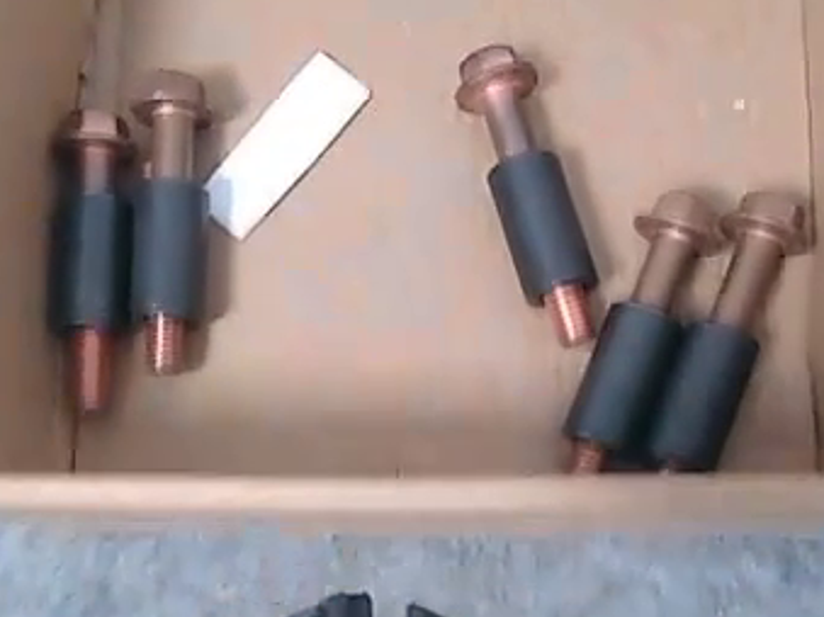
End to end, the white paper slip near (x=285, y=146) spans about 5.2 cm.
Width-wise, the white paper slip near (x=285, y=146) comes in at 1.9 cm.
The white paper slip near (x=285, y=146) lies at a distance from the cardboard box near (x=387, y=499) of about 12.6 cm.
